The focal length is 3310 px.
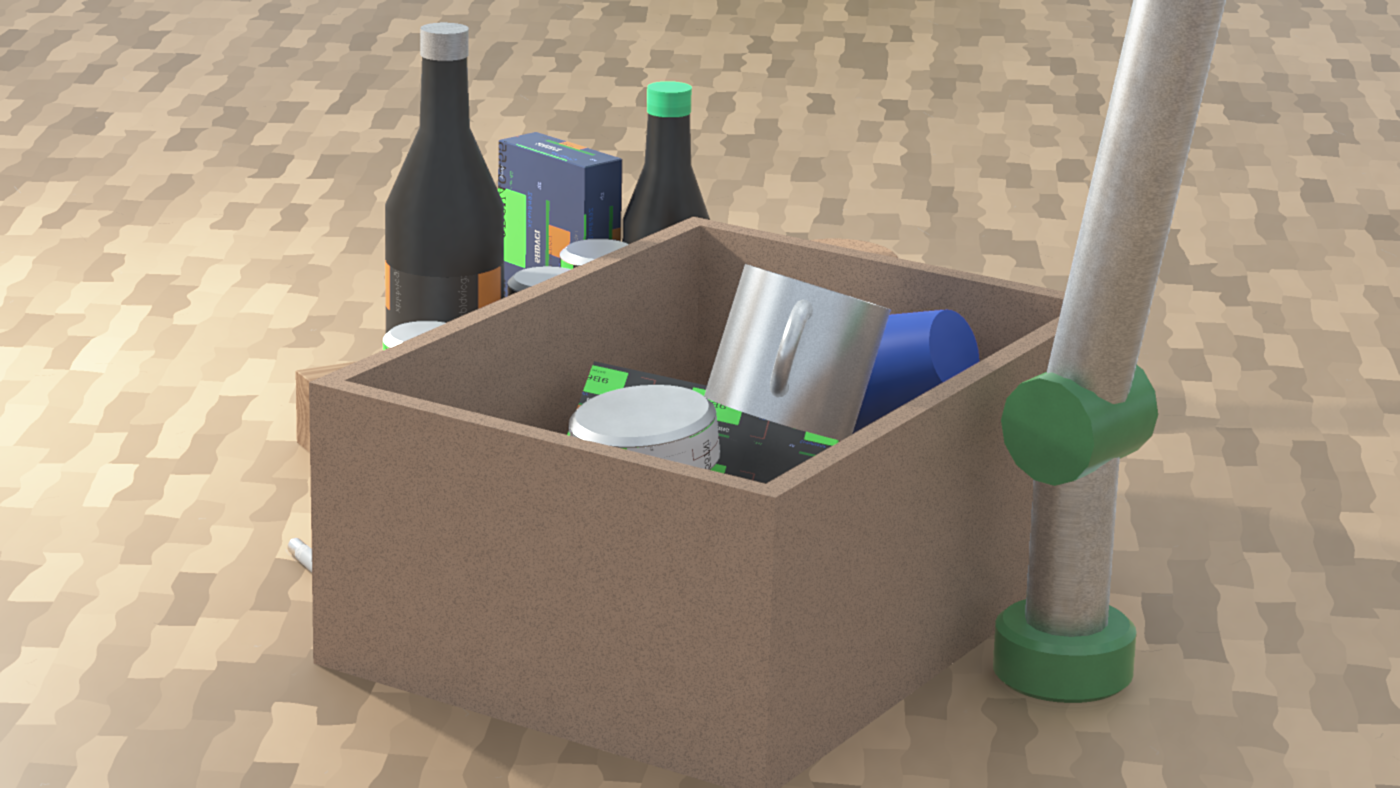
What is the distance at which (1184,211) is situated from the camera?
280.2 centimetres

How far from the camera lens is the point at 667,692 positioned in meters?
1.756

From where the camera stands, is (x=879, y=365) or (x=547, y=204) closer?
(x=879, y=365)

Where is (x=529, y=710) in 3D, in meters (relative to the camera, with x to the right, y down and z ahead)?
(-0.093, 0.173, 1.811)

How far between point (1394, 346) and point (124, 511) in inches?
38.05

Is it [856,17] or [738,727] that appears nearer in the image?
[738,727]

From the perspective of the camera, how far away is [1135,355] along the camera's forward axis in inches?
71.38

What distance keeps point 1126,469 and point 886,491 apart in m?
0.463

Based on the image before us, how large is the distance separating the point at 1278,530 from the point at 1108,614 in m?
0.265

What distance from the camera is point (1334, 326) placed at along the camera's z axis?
2.517 m

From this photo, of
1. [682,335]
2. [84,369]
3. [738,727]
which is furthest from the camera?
[84,369]

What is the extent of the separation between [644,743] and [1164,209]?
39.9 centimetres

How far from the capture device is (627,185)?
2834 mm

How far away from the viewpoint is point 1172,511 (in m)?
2.146

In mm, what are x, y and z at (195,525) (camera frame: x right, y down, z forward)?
(-317, 83, 2081)

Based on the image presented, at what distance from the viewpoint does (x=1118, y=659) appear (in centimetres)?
186.2

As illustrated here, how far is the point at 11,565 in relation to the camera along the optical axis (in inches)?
79.24
